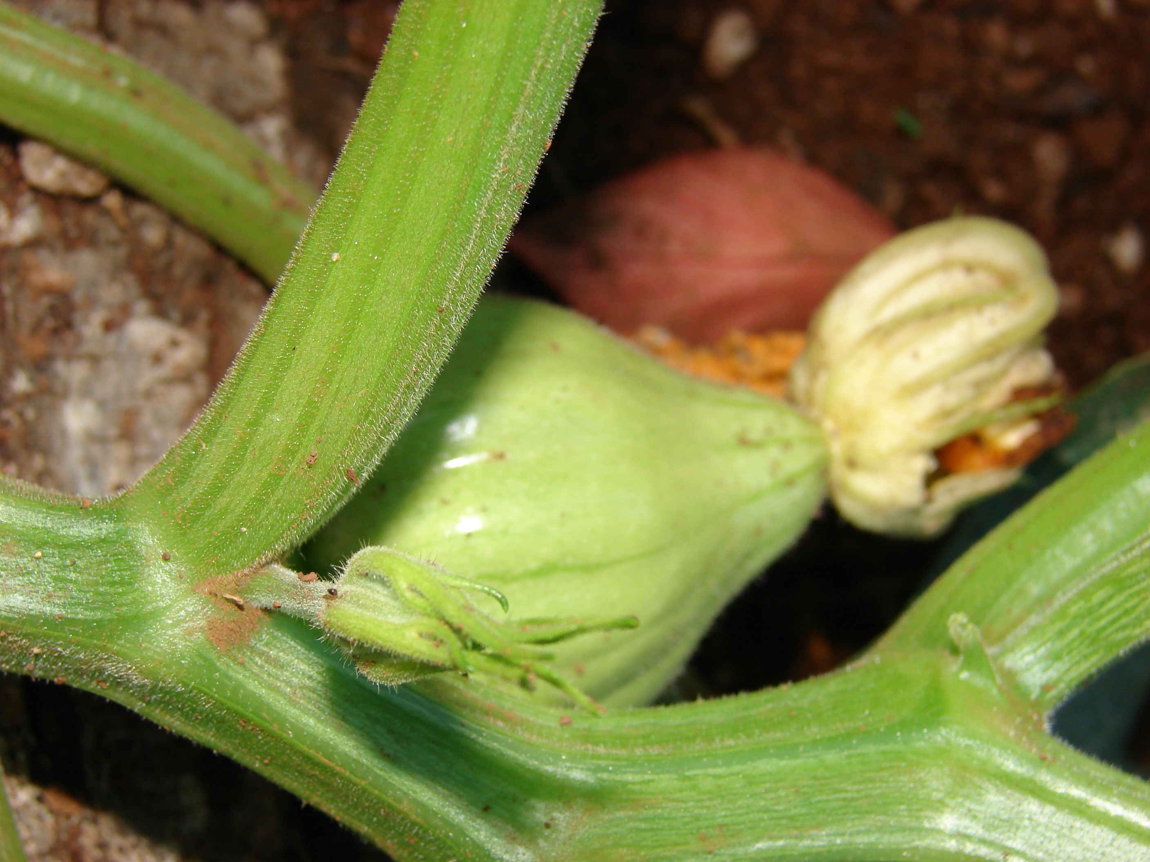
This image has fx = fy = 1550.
Edge to edge, how wide is the small flower bud at (928, 369)? In cm, please. Just the number.

3.3

Looking at the picture, what's the actual width of the young green squash fruit at (589, 490)? In cm, please. Just the number.

5.2

Give an estimate of the overall length of the small flower bud at (928, 369). In cm, please. Just the number.

4.6

